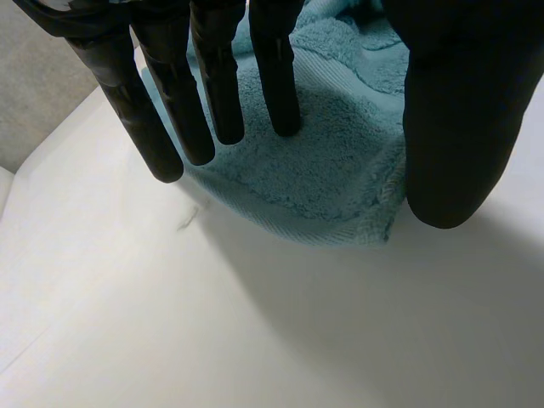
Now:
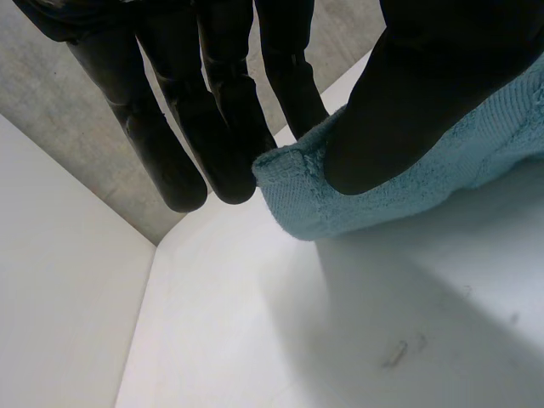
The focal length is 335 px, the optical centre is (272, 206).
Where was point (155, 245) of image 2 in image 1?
[13, 172]
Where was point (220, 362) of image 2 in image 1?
[63, 260]
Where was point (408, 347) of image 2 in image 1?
[197, 211]
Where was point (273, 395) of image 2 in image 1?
[101, 273]
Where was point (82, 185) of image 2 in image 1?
out of view
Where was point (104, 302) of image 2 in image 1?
out of view
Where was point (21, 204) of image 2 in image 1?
out of view
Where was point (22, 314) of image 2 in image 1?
out of view
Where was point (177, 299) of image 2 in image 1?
[31, 218]
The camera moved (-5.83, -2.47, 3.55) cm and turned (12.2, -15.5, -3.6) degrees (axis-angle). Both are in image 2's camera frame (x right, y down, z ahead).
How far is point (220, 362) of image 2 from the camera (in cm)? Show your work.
In image 1: (63, 260)
Lens distortion: small
With the camera's turn undone = (63, 260) rotated by (-12.2, 15.5, 3.6) degrees = (161, 316)
Parallax in x = 161 - 220 = -59 px
Pixels from centre = 161 - 272 = -111 px
Depth = (focal length · move right - pixels from centre · move ahead) / parallax = (335 · (-5.83) - (-111) · 3.55) / (-59) = (-1953.05 - (-394.05)) / (-59) = -1559 / (-59) = 26.4 cm
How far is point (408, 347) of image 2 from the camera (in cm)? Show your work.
In image 1: (197, 211)
Lens distortion: small
With the camera's turn undone = (197, 211) rotated by (-12.2, 15.5, 3.6) degrees = (286, 281)
Parallax in x = 286 - 408 = -122 px
Pixels from centre = 286 - 272 = 14 px
Depth = (focal length · move right - pixels from centre · move ahead) / parallax = (335 · (-5.83) - 14 · 3.55) / (-122) = (-1953.05 - 49.7) / (-122) = -2002.75 / (-122) = 16.4 cm
